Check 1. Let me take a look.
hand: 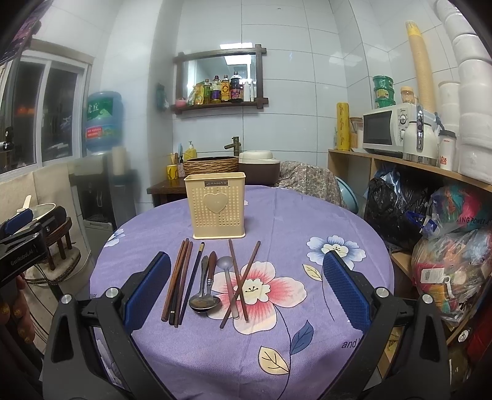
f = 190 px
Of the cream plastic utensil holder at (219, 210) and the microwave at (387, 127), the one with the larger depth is the microwave.
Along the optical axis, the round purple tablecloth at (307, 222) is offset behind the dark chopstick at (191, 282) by 0.24 meters.
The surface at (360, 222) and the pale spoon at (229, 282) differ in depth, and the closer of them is the pale spoon at (229, 282).
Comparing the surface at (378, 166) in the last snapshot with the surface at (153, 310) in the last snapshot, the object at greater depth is the surface at (378, 166) in the last snapshot.
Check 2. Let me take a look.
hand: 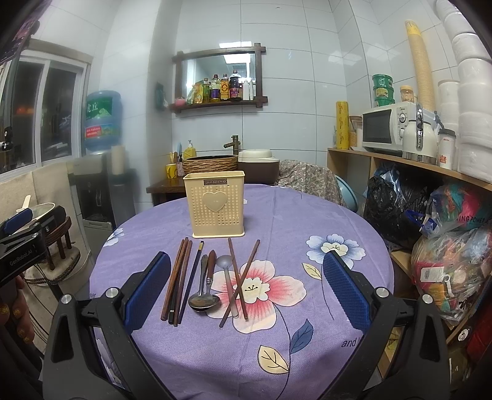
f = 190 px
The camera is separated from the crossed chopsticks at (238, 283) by 0.30 meters.
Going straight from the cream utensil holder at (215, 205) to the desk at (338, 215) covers 0.39 meters.
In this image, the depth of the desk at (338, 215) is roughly 0.55 meters.
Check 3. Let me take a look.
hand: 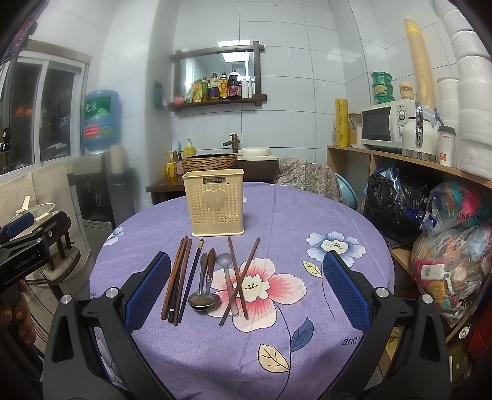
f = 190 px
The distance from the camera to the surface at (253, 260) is 0.37 meters.
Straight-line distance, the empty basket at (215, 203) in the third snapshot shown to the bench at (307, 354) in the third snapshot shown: 0.36 meters.
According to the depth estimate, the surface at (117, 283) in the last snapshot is 0.27 meters from the camera.
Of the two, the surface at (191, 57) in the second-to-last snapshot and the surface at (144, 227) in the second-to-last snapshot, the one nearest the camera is the surface at (144, 227) in the second-to-last snapshot.
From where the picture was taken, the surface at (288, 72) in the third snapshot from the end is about 1.26 meters away.
